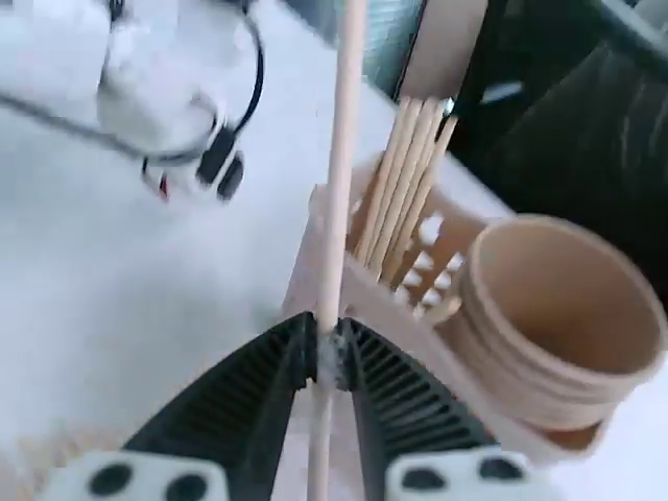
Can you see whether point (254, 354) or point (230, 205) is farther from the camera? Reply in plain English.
Of the pair point (254, 354) and point (230, 205), the one farther out is point (230, 205).
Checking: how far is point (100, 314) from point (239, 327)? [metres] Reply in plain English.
Point (100, 314) and point (239, 327) are 0.100 meters apart.
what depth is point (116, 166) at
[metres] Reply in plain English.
Looking through the camera, point (116, 166) is about 0.441 meters away.
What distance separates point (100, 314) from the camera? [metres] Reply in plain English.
The range from the camera to point (100, 314) is 0.348 meters.
